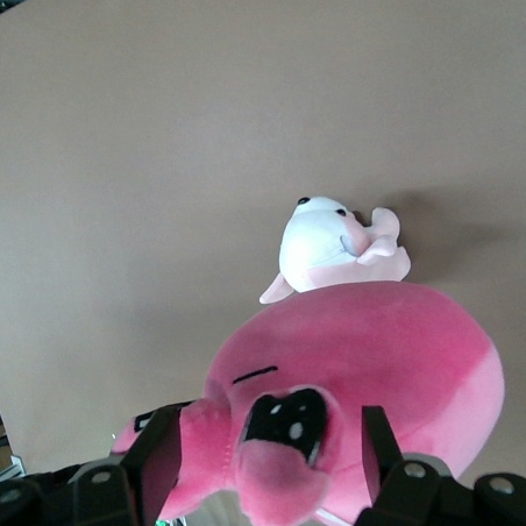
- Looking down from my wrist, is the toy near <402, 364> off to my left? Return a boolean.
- false
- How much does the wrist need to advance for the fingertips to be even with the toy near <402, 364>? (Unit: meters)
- 0.010 meters
